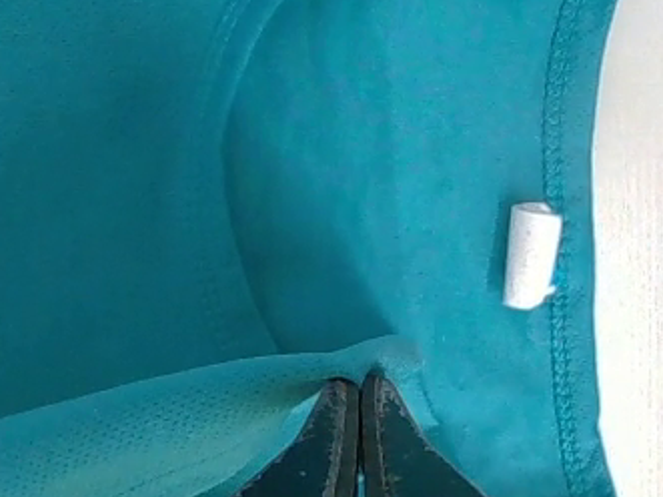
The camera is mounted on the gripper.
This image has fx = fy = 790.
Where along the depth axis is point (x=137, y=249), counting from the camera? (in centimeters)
20.7
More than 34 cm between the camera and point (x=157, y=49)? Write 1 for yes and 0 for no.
0
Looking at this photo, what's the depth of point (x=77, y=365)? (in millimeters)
212
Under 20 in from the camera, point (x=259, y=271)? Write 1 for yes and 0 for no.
1
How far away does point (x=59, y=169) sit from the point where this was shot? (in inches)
8.0
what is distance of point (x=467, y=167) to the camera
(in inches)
8.1
